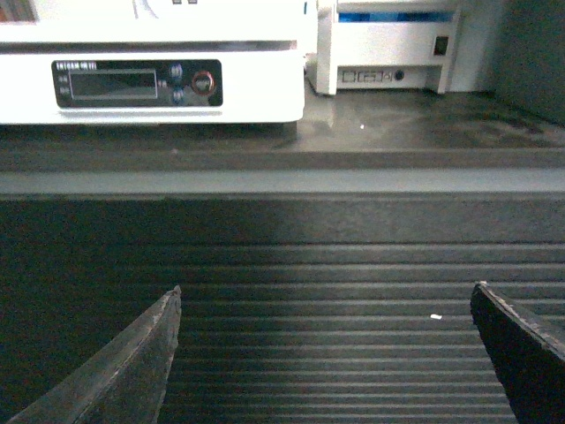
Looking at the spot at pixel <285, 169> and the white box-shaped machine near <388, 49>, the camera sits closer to the spot at pixel <285, 169>.
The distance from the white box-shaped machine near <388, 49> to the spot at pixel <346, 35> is 54 millimeters.
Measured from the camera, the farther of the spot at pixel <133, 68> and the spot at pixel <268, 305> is the spot at pixel <268, 305>.
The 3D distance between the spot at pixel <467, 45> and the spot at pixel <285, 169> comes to 315 millimeters.
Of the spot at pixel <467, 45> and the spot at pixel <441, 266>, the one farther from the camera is the spot at pixel <467, 45>.
